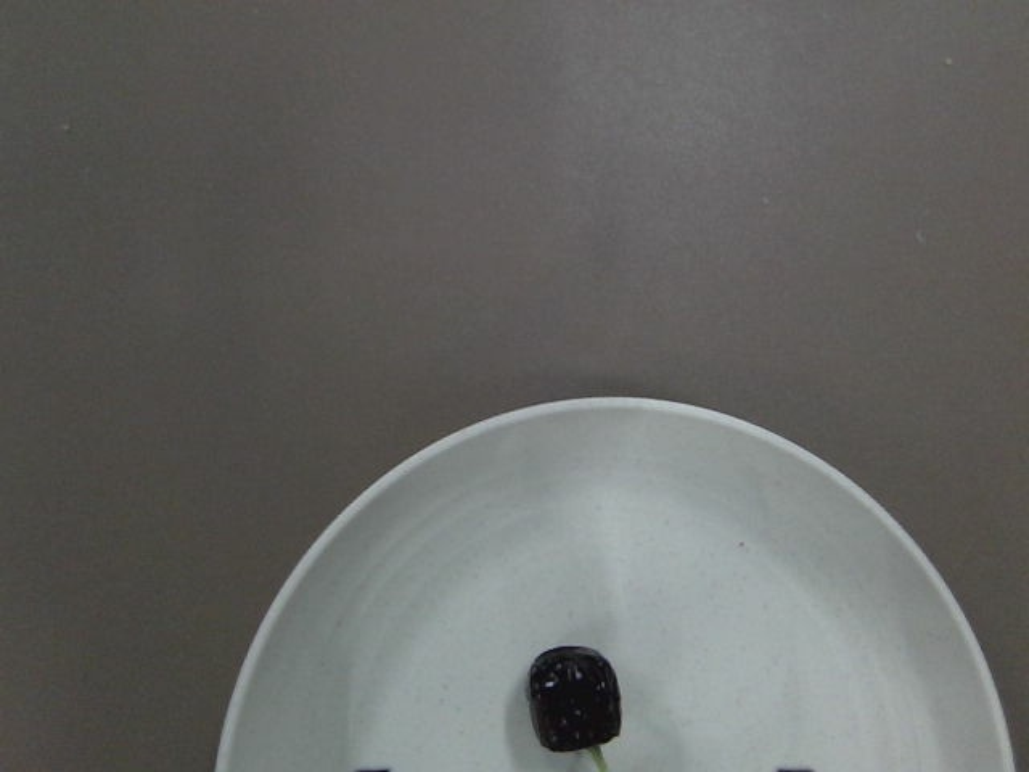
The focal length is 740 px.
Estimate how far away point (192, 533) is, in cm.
21.2
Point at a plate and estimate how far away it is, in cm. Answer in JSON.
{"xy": [777, 628], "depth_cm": 21.2}
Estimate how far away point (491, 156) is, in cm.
24.2
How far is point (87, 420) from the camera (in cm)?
21.6
